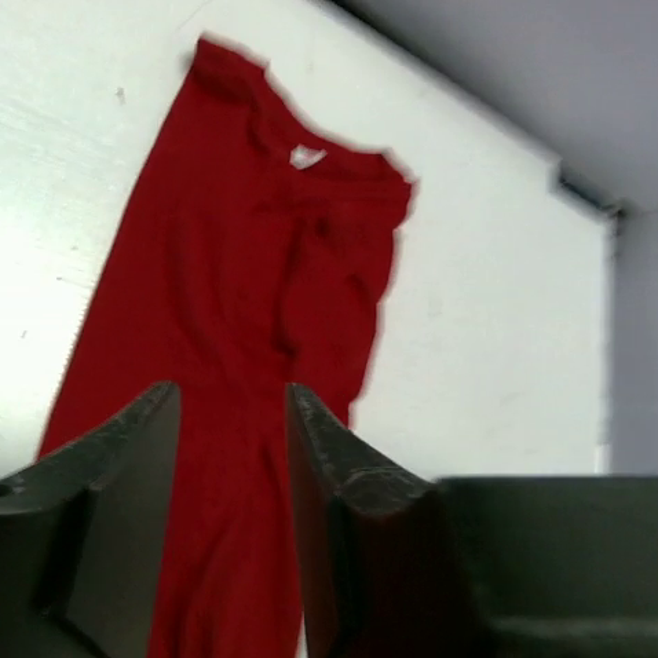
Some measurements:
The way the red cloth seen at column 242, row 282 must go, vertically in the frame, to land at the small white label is up.
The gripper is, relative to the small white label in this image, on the left.
